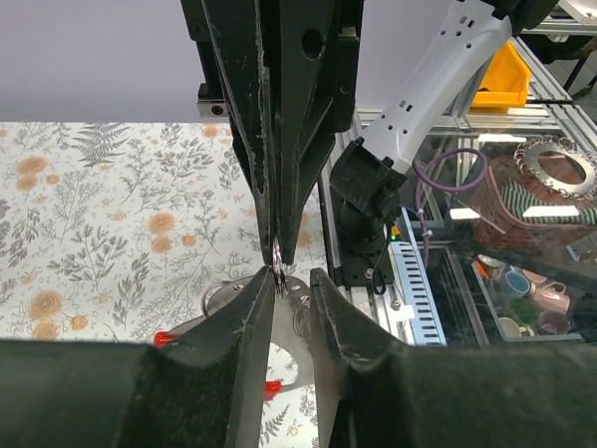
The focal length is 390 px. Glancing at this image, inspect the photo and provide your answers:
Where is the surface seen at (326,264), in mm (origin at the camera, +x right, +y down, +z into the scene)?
(39, 58, 550)

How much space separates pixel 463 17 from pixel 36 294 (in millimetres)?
608

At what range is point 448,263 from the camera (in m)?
0.563

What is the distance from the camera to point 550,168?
27.84 inches

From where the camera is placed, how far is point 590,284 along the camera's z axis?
0.554 meters

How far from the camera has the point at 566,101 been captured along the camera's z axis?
0.870 m

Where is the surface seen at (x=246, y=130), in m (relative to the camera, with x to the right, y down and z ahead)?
(-0.019, -0.034, 0.142)

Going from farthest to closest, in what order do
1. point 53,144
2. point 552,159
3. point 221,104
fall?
point 552,159 → point 53,144 → point 221,104

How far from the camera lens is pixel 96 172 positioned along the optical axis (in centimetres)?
63.8

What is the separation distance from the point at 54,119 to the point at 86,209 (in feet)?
1.011

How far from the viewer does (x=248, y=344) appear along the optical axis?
0.079 m

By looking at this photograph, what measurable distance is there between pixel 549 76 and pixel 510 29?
0.676 meters

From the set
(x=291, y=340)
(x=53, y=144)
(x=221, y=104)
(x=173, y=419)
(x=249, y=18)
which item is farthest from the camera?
(x=53, y=144)

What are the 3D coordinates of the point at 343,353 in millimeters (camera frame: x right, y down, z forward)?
(8, 24, 72)

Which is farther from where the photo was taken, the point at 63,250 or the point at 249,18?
the point at 63,250

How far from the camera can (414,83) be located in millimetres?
443

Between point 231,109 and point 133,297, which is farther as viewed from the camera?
point 133,297

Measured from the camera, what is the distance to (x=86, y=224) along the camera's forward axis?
569 millimetres

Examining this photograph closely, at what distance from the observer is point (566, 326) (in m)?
0.510

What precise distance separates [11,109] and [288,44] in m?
0.840

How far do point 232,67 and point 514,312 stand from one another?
0.524 meters

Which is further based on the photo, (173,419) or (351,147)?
(351,147)

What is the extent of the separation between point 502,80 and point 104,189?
2.760 ft
